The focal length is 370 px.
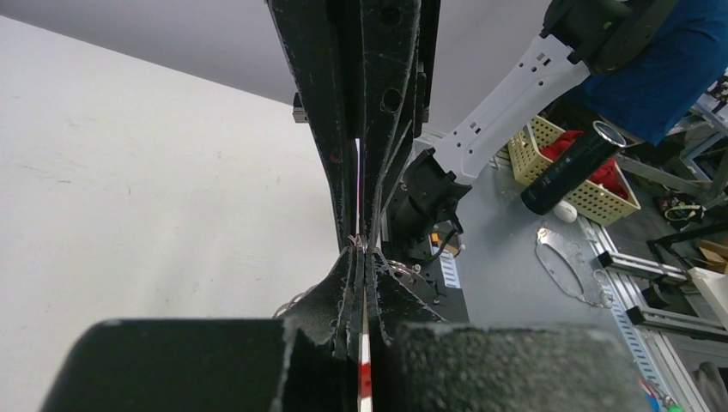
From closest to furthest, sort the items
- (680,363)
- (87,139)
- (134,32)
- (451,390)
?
(451,390) < (87,139) < (134,32) < (680,363)

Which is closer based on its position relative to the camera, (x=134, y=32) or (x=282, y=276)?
(x=282, y=276)

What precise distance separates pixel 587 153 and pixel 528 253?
219mm

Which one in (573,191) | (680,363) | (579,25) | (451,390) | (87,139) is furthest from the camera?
(573,191)

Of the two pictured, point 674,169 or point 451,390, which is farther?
point 674,169

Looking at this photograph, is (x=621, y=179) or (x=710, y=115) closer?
(x=621, y=179)

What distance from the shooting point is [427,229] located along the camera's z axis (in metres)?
0.59

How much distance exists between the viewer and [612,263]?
0.77 metres

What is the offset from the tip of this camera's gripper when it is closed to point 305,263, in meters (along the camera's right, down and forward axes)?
(-0.084, 0.054, 0.352)

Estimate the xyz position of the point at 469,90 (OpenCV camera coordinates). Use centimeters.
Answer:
(21.9, -25.9, 81.3)

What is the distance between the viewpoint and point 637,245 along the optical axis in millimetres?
2830

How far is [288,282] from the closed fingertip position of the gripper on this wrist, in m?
0.35

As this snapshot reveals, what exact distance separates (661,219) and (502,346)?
4.19 m

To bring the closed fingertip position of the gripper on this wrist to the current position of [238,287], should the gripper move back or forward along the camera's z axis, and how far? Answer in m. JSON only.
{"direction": "forward", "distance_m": 0.294}

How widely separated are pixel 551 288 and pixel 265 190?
0.52m

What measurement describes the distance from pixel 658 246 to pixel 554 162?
2.94 metres

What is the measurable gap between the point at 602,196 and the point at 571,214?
0.10 m

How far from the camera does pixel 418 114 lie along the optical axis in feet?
0.68

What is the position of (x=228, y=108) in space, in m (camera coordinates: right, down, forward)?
(-0.240, -0.172, 0.637)

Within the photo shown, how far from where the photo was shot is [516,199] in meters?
0.81

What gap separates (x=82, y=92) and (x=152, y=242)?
28.3cm

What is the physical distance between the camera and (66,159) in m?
0.46

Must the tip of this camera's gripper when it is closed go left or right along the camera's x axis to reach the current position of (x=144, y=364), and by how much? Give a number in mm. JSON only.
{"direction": "left", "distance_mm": 17}

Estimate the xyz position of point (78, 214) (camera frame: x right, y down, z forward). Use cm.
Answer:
(-33.5, 0.6, 42.5)

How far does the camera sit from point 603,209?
86.2 centimetres

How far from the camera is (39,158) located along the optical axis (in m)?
0.45

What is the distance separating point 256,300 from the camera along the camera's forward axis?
0.44 meters
